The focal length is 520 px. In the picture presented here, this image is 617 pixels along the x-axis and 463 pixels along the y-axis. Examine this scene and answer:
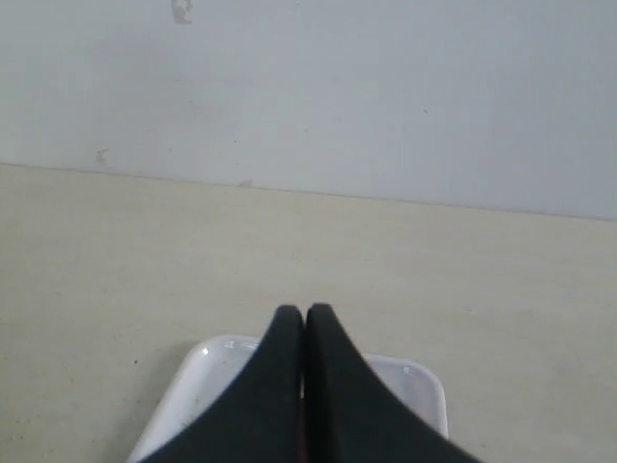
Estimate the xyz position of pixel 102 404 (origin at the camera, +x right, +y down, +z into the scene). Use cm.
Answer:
(-14.8, 12.4, 38.4)

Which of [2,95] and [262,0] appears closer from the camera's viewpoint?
[262,0]

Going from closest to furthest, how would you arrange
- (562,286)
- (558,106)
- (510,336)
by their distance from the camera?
(510,336) → (562,286) → (558,106)

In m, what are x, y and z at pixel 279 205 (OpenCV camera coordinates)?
(-0.038, -0.034, 0.672)

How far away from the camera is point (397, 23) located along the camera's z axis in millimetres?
579

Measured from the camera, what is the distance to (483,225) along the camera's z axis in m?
0.63

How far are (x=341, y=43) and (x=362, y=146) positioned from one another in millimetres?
132

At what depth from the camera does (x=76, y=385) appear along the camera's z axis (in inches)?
15.73

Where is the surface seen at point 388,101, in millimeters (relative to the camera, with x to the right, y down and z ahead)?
(98, -160, 626)

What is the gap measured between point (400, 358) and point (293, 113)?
349mm

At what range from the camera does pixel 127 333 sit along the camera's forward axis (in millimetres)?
451

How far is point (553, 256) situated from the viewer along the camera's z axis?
56.9 centimetres

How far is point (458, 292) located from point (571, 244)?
7.15 inches

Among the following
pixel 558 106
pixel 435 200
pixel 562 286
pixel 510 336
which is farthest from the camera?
pixel 435 200

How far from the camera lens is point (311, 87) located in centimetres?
63.0

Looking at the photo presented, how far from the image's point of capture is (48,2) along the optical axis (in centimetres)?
62.0

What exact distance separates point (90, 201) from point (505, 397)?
1.756 ft

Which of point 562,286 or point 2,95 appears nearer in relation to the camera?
point 562,286

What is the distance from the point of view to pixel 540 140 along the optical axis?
62.6 cm

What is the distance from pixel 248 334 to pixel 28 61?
1.588 feet

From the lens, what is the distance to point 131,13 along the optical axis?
0.61 meters

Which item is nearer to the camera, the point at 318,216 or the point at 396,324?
the point at 396,324

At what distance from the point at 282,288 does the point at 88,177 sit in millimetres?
392
